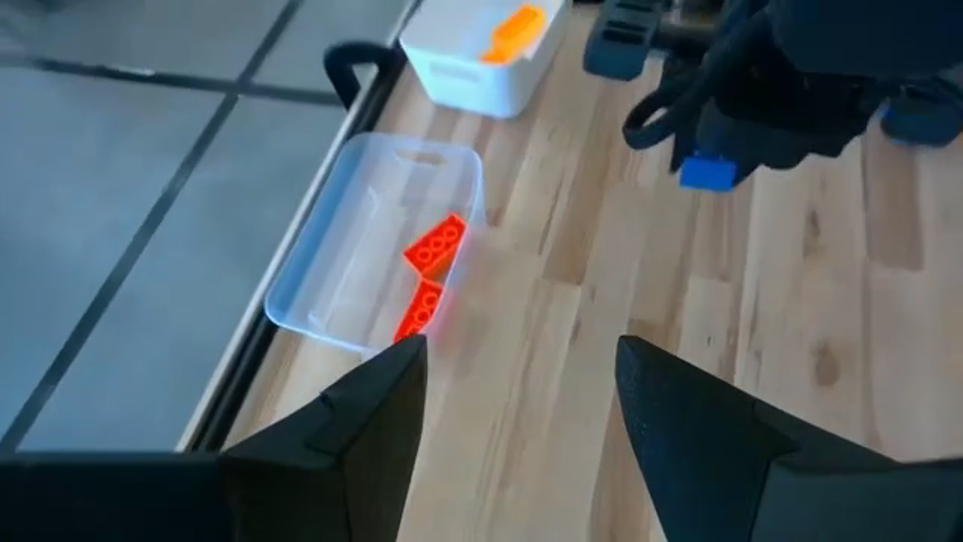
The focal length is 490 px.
Q1. How far apart are the fingertips and the orange block at x=426, y=295?
Options: 15.1 centimeters | 69.5 centimeters | 32.5 centimeters
A1. 32.5 centimeters

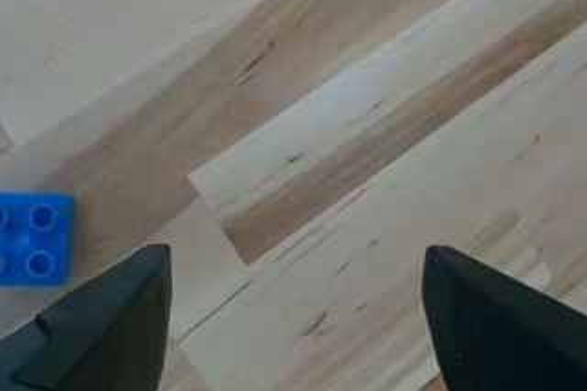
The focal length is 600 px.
Q2. How far apart are the fingertips and the small blue block?
Options: 6.4 centimeters | 12.8 centimeters | 25.5 centimeters | 50.6 centimeters
A2. 12.8 centimeters

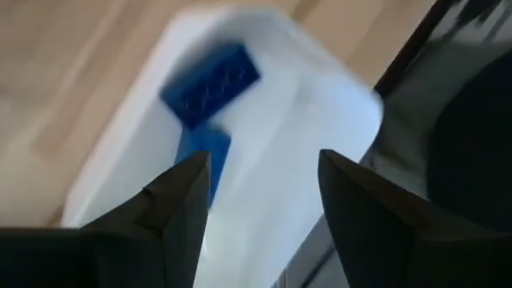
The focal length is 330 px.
Q3. How far apart are the fingertips and the small blue block at x=207, y=139?
Options: 5.3 centimeters | 3.3 centimeters | 8.3 centimeters | 13.3 centimeters
A3. 13.3 centimeters

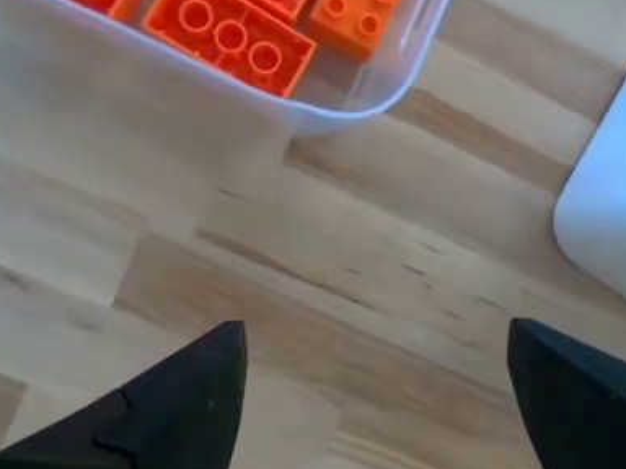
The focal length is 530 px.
Q4. How far apart are the fingertips and the orange block at x=201, y=18?
Options: 12.0 centimeters | 17.4 centimeters | 8.2 centimeters
A4. 17.4 centimeters

